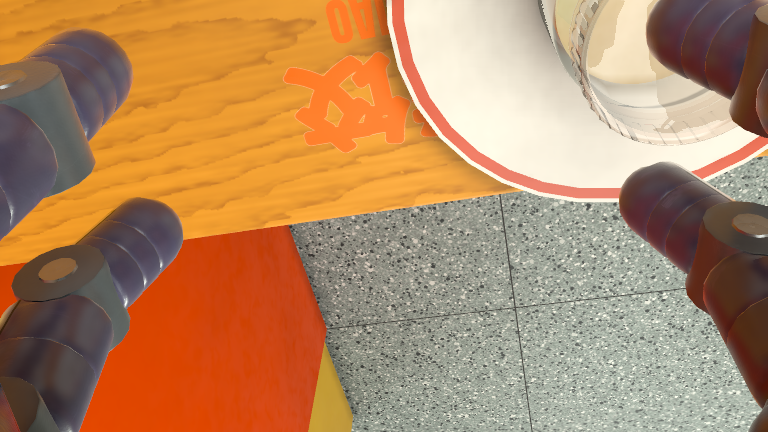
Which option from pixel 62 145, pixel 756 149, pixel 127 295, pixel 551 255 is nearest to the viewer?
pixel 62 145

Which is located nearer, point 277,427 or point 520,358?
point 277,427

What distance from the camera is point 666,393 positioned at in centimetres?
152.0

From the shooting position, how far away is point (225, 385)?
919 mm

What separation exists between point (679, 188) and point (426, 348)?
1368mm

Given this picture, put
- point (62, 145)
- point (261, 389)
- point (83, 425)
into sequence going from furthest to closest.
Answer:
point (261, 389) → point (83, 425) → point (62, 145)

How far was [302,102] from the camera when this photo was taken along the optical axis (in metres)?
0.309

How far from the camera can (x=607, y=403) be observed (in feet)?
5.098

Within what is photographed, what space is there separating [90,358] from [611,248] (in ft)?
4.145

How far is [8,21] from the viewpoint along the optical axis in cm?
29.4

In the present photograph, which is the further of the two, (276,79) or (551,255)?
(551,255)

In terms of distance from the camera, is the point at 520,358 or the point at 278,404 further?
the point at 520,358

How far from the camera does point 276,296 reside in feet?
3.843

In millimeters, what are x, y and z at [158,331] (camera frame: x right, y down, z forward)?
(-270, 138, 765)

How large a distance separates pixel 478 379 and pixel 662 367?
42.0 cm

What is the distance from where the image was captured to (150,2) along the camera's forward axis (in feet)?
0.935

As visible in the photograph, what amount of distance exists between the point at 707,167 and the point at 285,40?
0.204 m

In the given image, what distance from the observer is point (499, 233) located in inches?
50.25

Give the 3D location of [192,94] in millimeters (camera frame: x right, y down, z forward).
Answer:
(-93, -59, 310)

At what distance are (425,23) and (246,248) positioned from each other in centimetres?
84.2

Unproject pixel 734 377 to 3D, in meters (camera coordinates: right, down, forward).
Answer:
(0.808, 0.372, 1.475)

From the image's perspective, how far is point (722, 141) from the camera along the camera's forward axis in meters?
0.294
